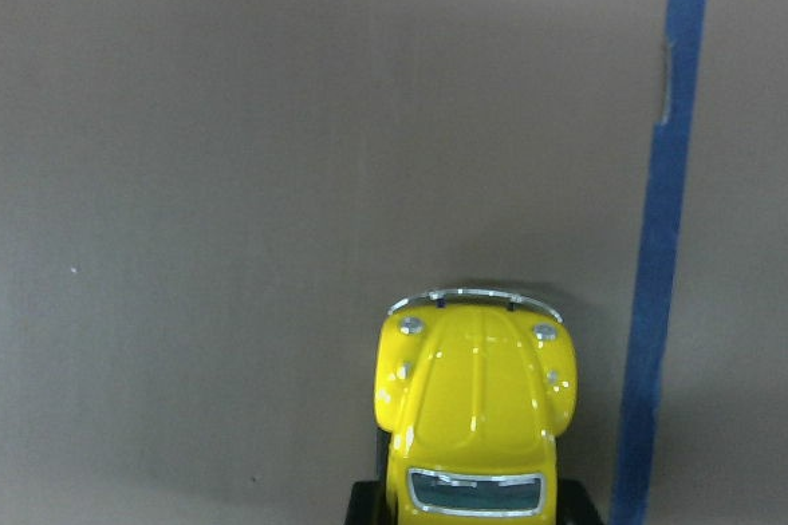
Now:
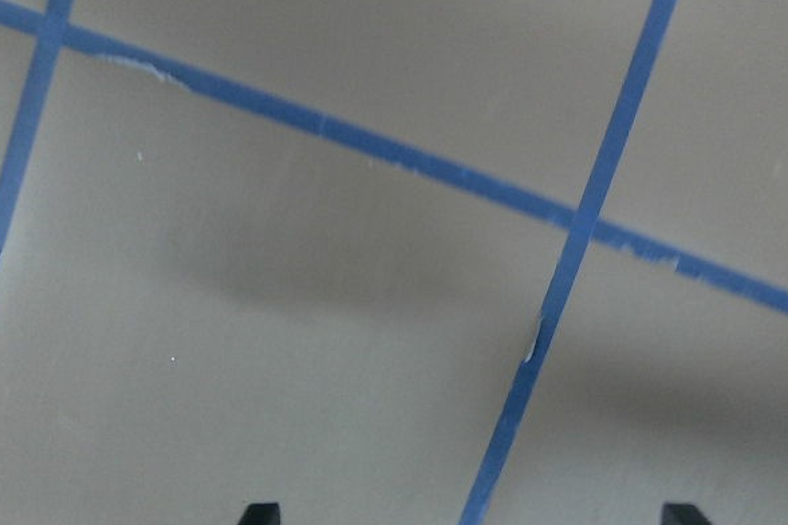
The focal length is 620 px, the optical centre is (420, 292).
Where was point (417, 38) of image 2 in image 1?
out of view
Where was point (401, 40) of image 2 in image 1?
out of view
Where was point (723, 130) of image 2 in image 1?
out of view
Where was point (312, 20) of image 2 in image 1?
out of view
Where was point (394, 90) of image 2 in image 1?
out of view
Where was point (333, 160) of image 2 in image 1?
out of view
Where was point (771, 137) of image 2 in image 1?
out of view
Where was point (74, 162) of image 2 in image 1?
out of view
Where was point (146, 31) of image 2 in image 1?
out of view
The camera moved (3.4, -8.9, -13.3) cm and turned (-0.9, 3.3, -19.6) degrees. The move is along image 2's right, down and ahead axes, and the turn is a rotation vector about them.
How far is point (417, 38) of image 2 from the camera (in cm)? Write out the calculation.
Match in image 1: out of view, so can't triangulate
Estimated depth ≈ 28.2 cm
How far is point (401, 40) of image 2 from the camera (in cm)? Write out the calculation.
Match in image 1: out of view, so can't triangulate
Estimated depth ≈ 28.2 cm
